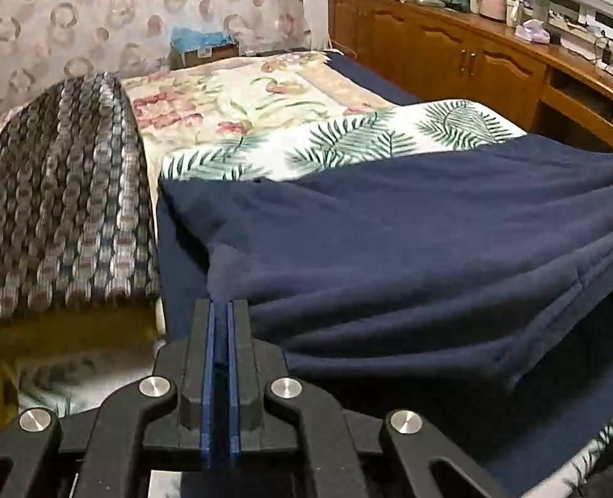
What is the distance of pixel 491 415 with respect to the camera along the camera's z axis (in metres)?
0.191

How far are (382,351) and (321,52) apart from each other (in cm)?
165.3

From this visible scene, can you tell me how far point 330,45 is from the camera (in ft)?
7.514

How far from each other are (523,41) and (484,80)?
0.871ft

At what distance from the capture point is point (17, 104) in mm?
1523

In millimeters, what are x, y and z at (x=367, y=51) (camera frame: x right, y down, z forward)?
(397, -1111, 2017)

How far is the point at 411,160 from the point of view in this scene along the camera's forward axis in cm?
41.7

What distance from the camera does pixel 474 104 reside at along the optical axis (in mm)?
579

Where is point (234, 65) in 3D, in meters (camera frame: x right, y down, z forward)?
(-0.258, -0.712, 1.371)

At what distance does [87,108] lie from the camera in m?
0.316

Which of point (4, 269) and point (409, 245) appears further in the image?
point (409, 245)

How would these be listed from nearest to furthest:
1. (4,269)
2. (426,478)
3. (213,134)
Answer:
(426,478) < (4,269) < (213,134)

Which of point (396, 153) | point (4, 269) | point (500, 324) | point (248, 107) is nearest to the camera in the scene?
point (500, 324)

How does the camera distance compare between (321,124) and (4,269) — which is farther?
(321,124)

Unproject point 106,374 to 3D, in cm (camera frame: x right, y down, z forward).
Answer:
(-12.9, 8.7, 22.4)

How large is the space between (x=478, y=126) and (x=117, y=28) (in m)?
1.884

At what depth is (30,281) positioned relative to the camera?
0.187 m

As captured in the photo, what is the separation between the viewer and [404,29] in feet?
5.577

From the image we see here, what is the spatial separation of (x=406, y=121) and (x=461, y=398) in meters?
0.399

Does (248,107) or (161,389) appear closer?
(161,389)

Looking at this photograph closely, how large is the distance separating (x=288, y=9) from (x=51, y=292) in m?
2.288

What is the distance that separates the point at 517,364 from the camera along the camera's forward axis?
0.150 metres

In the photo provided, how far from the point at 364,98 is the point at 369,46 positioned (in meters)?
1.017
